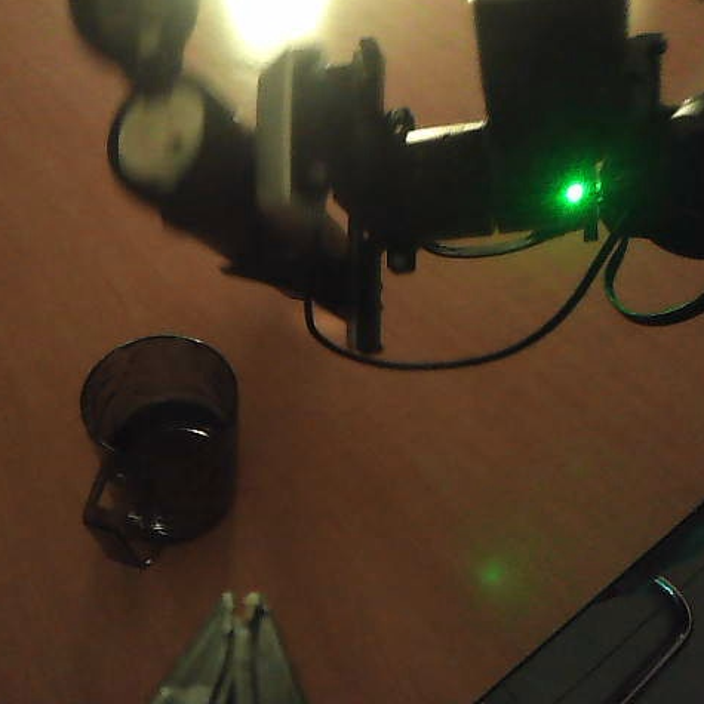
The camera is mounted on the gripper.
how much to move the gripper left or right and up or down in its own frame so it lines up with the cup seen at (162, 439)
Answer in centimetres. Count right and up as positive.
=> [-7.9, -16.4]
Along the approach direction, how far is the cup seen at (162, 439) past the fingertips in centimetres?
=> 26.3
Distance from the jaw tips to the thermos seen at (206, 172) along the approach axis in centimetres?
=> 23.1
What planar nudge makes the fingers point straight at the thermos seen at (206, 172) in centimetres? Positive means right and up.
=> [-3.6, 0.4]
